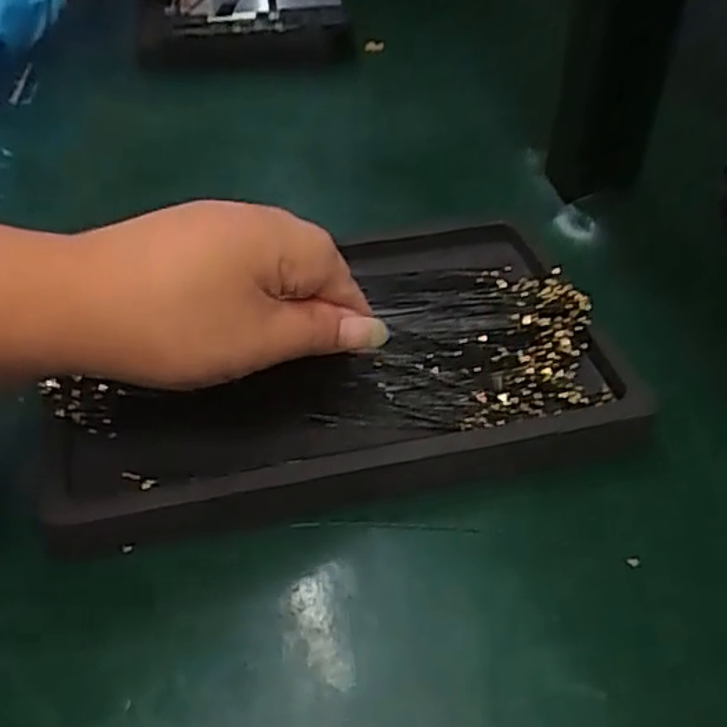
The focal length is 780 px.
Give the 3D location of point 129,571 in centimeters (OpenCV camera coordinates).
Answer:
(-8.8, 7.8, 28.8)

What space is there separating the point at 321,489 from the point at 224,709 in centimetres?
8.4

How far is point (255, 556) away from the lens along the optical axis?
290 millimetres

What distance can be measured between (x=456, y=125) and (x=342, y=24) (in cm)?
11.3

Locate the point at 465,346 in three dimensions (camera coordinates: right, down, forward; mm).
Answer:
(44, -7, 340)

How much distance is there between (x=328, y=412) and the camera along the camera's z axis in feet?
1.049

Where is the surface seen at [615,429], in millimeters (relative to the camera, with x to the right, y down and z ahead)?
(98, 26, 308)

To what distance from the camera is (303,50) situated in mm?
582

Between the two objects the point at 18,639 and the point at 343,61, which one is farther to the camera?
the point at 343,61

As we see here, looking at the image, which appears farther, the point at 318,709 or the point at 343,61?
the point at 343,61

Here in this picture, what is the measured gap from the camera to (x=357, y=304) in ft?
0.940

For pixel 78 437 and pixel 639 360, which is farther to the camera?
pixel 639 360

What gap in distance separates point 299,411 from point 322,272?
70 mm

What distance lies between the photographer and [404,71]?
0.583m

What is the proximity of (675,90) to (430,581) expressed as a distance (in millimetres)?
282

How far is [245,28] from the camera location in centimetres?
58.6

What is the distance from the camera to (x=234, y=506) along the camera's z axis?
29.1 centimetres

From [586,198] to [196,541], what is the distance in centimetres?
28.1

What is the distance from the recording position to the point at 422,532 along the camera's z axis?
0.969ft

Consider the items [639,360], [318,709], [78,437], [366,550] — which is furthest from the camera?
[639,360]

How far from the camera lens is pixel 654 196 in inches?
16.54

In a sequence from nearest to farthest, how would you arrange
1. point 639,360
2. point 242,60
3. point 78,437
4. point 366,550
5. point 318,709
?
point 318,709 < point 366,550 < point 78,437 < point 639,360 < point 242,60

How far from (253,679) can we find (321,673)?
0.023 m
